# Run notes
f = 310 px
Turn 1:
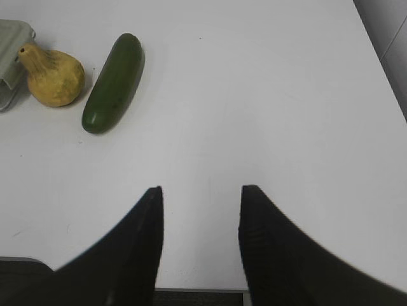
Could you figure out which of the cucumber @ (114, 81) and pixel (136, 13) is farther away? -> Pixel (136, 13).
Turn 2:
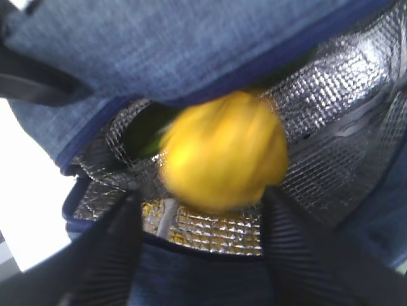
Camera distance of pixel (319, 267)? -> 7.0 cm.
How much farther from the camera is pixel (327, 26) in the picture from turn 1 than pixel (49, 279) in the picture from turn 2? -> 48.5 cm.
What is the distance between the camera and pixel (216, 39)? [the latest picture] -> 9.3 cm.
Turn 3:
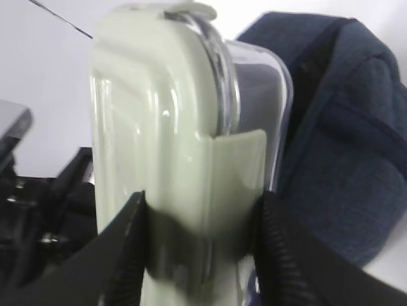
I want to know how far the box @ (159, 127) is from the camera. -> 9.8 cm.
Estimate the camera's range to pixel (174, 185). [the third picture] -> 9.9 cm.
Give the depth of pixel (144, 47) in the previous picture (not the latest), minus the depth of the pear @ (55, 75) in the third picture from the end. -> -30.0 cm.
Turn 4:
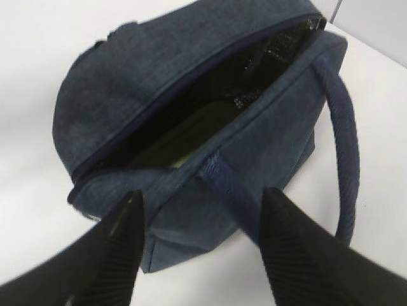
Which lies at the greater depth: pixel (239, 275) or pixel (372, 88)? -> Pixel (372, 88).
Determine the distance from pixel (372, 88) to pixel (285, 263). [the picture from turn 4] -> 41.3 cm.
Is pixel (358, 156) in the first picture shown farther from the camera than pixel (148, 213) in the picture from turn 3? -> Yep.
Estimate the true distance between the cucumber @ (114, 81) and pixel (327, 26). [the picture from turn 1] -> 38.0 cm.
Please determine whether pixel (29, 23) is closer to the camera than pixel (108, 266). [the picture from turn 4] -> Nope.
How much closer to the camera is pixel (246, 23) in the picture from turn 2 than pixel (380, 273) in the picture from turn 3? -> 19.2 cm.
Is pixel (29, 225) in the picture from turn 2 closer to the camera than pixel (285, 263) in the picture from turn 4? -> Nope.
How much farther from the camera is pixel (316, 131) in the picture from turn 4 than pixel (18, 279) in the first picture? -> 8.4 cm.
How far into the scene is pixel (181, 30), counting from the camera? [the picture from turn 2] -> 9.3 cm.
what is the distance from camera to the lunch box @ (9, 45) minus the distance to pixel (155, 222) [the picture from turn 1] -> 31.5 cm.
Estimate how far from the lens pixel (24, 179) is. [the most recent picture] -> 33.1 cm.
